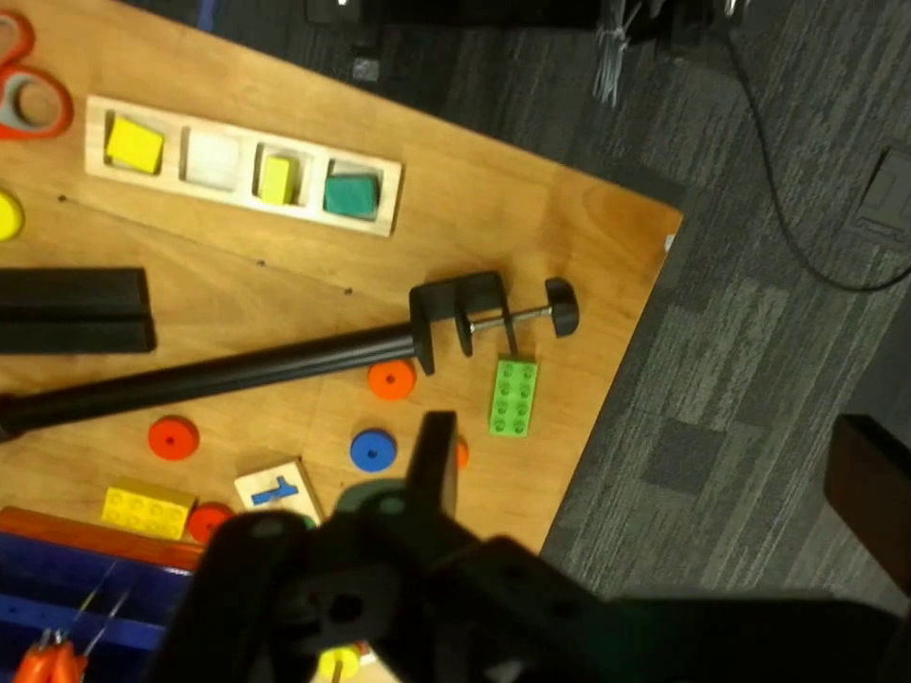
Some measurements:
### Which side edge of the image is the black clamp bar not nearer to than the green brick near (513, 397), right or left?
Right

### If a sheet were pulled sideways across the picture so it covered the green brick near (513, 397) before the blue disc, which side would it come from, right or left?
Right

